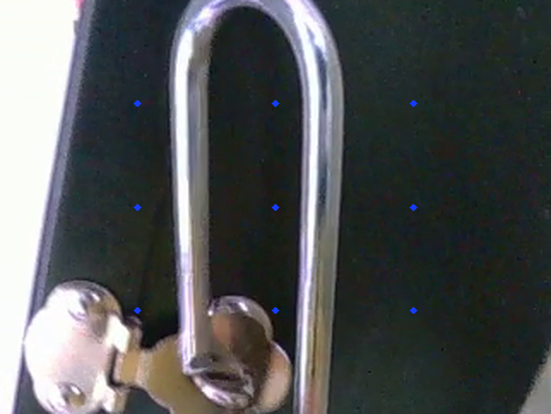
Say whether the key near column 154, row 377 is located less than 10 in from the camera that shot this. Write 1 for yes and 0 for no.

1

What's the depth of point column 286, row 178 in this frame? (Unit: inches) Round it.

4 in

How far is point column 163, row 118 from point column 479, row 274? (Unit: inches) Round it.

2 in

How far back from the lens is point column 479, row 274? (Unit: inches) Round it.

4 in

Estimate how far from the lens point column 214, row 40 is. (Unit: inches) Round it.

4 in

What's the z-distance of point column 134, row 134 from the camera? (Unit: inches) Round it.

4 in

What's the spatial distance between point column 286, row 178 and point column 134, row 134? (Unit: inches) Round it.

1 in

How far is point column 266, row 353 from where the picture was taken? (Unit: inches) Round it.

4 in

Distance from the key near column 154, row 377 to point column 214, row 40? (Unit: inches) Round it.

2 in

